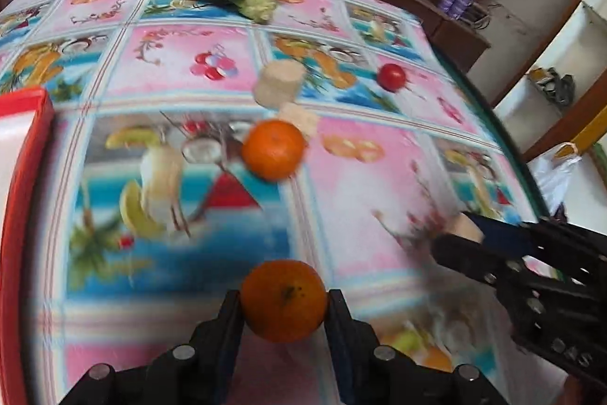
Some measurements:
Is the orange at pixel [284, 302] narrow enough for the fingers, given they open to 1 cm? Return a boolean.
false
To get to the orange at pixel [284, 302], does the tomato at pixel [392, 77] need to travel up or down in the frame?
down
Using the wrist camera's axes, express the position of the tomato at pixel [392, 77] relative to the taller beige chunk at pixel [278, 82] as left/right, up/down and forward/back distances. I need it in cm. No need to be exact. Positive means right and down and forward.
[11, -5, 7]
